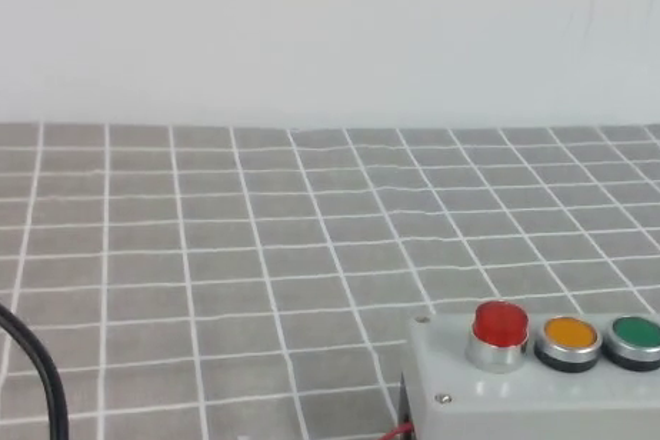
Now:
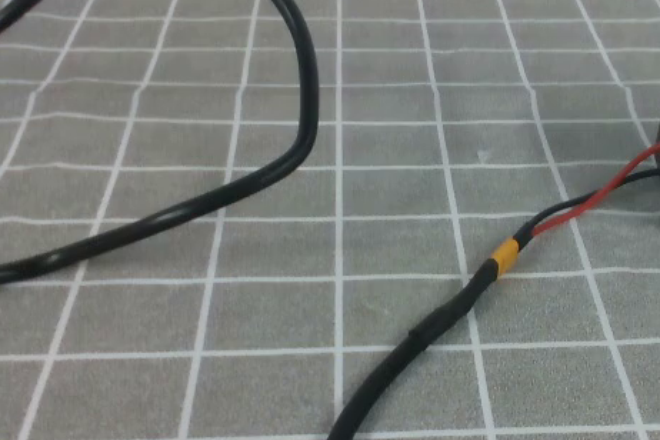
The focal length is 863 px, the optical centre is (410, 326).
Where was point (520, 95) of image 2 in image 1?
[279, 364]
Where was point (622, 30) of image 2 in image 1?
[372, 283]
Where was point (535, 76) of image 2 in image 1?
[293, 341]
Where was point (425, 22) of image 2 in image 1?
[190, 284]
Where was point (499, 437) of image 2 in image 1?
out of view
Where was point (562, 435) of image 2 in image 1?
out of view
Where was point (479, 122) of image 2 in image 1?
[240, 399]
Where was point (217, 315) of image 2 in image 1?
out of view
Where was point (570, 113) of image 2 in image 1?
[325, 382]
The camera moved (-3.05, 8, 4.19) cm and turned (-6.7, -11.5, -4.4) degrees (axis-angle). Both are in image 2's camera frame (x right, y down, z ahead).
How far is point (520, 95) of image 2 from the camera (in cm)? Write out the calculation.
Match in image 1: (279, 364)
Lens distortion: small
Without the rotation = (279, 364) rotated by (6.7, 11.5, 4.4) degrees = (455, 259)
Parallax in y = 259 - 95 = 164 px
Pixels from centre = 259 - 326 = -67 px
Depth = (focal length * move down - pixels from centre * move ahead) / parallax = (863 * 8 - (-67) * 4.19) / 164 = (6904 - (-280.73)) / 164 = 7184.73 / 164 = 43.8 cm
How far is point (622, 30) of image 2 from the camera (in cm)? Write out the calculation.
Match in image 1: (372, 283)
Lens distortion: small
Without the rotation = (372, 283) rotated by (6.7, 11.5, 4.4) degrees = (555, 183)
Parallax in y = 183 - 30 = 153 px
Pixels from centre = 183 - 326 = -143 px
Depth = (focal length * move down - pixels from centre * move ahead) / parallax = (863 * 8 - (-143) * 4.19) / 153 = (6904 - (-599.17)) / 153 = 7503.17 / 153 = 49.0 cm
